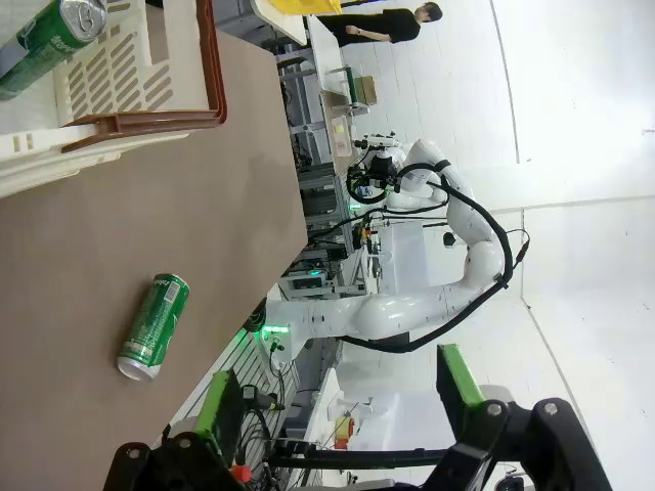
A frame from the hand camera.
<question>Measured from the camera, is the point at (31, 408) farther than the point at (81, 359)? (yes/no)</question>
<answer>No.</answer>
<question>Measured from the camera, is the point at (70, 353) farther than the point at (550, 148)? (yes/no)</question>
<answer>No.</answer>
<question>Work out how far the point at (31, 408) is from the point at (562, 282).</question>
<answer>5.28 m.</answer>
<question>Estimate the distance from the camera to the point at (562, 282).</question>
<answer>4.22 m.</answer>
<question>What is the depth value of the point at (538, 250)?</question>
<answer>4.18 m.</answer>
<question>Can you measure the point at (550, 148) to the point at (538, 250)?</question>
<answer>1.29 m.</answer>
